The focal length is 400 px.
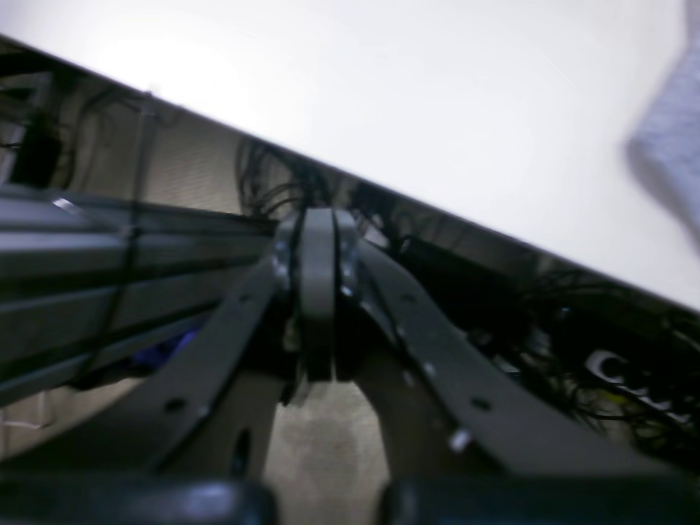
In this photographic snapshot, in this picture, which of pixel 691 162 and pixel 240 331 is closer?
pixel 240 331

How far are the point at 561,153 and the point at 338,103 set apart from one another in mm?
70

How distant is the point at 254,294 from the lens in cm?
8.5

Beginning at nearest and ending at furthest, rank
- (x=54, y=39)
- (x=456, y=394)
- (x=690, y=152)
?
(x=456, y=394) → (x=690, y=152) → (x=54, y=39)

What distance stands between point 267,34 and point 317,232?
0.256ft

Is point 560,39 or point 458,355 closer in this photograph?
point 458,355

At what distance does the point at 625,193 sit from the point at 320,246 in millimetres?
90

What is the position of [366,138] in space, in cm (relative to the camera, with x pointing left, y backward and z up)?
(-0.5, -13.0, 4.0)

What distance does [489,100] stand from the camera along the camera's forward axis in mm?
121

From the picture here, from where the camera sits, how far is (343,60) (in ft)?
0.423

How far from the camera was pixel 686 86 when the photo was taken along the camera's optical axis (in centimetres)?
10.6

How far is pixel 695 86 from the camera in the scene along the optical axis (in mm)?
105

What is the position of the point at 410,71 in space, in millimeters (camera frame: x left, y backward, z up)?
(-19, -125, 60)

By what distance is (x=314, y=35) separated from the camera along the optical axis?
130mm

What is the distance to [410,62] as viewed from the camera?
12.5 cm

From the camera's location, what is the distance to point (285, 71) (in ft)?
0.437

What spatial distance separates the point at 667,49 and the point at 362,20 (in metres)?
0.088

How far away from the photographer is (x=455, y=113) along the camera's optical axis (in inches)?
4.86

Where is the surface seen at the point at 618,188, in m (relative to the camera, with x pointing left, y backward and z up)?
(-0.078, -0.116, 0.022)

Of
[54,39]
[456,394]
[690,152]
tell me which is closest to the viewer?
[456,394]

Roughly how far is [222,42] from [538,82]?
10.4cm

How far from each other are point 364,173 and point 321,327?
0.194 ft
